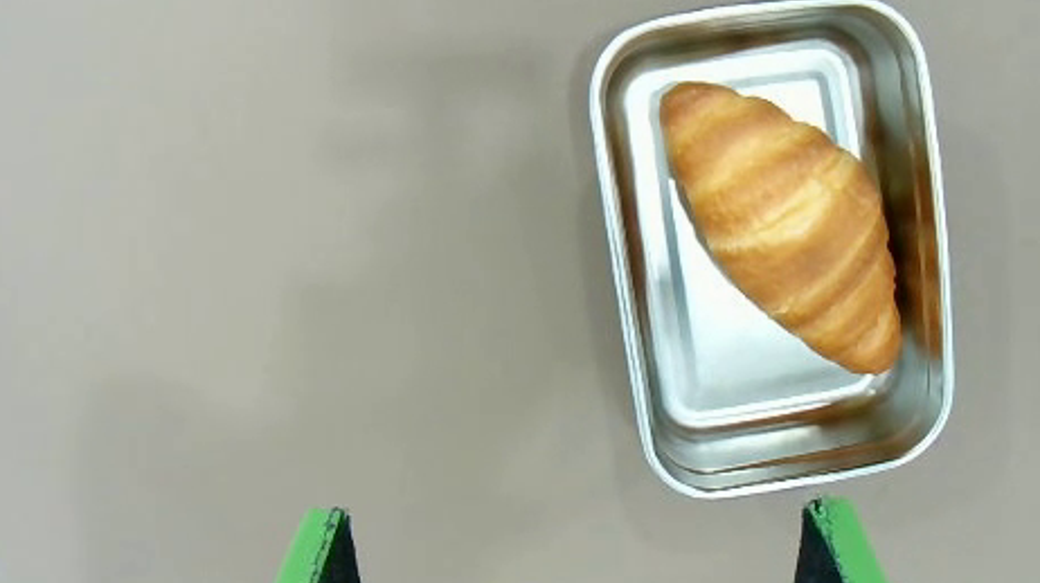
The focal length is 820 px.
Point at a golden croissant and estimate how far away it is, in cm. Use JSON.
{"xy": [784, 208], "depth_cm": 29.2}
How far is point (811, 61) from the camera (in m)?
0.325
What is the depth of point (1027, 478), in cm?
36.3
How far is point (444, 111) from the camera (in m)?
0.341
